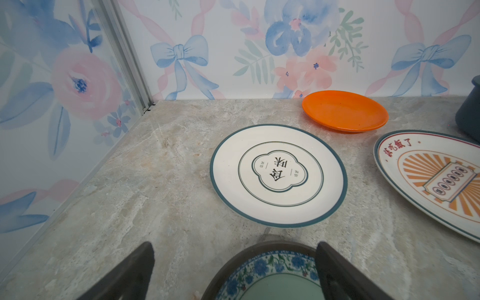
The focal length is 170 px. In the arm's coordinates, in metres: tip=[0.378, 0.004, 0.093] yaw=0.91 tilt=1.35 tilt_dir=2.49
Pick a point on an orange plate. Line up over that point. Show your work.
Orange plate: pixel (344, 110)
Going straight down, the gripper lands at: (241, 289)
Error right in the picture ≈ 0.222 m
Error up in the picture ≈ 0.280 m
Picture right, in the arm's axes = (cos(yaw), sin(yaw)) = (cos(0.91), sin(0.91)) = (0.614, 0.790)
Picture up, in the arm's axes = (-sin(yaw), cos(yaw)) = (-0.790, 0.614)
Move = error right * picture right + error up * picture up = 0.222 * (0.614, 0.790) + 0.280 * (-0.790, 0.614) = (-0.085, 0.347) m
Target = tip + move = (0.378, 0.004) + (-0.085, 0.347) = (0.293, 0.351) m
Distance to move = sqrt((-0.085)^2 + 0.347^2) = 0.357 m
Lined up already (within 0.02 m)? 0.357 >= 0.02, so no
